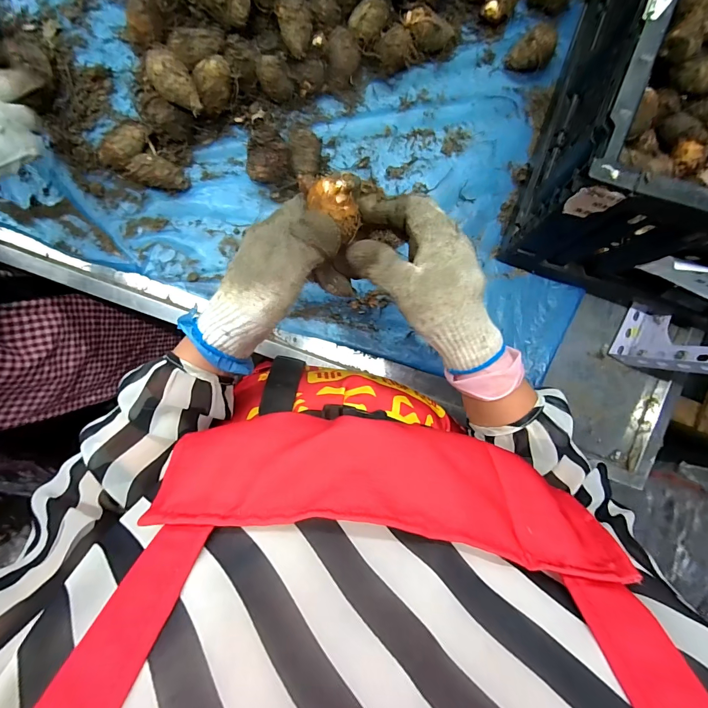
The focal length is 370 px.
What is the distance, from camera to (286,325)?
18.48 inches

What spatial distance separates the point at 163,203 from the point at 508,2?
0.478 meters

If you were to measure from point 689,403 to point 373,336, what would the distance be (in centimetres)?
130.1

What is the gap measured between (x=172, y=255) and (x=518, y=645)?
0.493 m

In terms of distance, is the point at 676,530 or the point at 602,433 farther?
the point at 676,530

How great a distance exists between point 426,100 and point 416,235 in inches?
12.04

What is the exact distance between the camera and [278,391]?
0.338 metres

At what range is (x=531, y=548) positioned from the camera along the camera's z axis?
0.622 feet

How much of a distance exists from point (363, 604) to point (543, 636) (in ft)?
0.249

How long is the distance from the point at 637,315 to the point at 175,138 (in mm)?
623

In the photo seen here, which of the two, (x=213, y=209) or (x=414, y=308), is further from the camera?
(x=213, y=209)

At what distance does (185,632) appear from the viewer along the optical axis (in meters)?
0.143

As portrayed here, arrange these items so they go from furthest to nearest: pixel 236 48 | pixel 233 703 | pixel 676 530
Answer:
pixel 676 530
pixel 236 48
pixel 233 703

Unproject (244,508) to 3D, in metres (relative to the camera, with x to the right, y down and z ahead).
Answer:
(-0.055, 0.077, 0.184)

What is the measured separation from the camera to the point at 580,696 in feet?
0.456

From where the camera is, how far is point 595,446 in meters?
0.501

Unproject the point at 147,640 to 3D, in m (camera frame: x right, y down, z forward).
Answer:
(-0.079, 0.109, 0.141)

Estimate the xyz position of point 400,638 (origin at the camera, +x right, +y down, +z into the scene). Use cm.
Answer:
(1.9, 11.4, 14.8)

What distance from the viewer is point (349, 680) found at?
0.447 ft

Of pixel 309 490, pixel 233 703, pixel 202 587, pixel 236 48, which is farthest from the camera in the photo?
pixel 236 48

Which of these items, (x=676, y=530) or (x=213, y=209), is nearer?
(x=213, y=209)

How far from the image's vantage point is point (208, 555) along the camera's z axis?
0.555 feet

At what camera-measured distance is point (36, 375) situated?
1.474 feet
